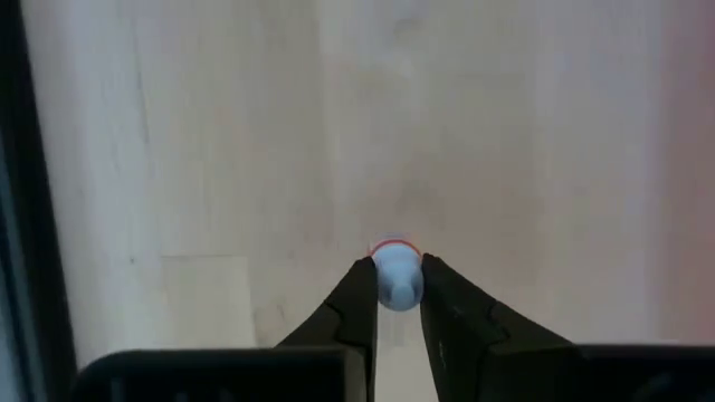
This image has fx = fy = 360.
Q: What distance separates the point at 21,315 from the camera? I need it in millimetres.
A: 203mm
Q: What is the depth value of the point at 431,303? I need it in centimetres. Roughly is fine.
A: 9cm
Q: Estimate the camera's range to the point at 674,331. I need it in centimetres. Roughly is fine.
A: 16cm
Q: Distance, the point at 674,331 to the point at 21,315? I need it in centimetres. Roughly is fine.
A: 33cm
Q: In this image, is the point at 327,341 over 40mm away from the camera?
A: yes
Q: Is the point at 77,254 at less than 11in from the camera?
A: yes
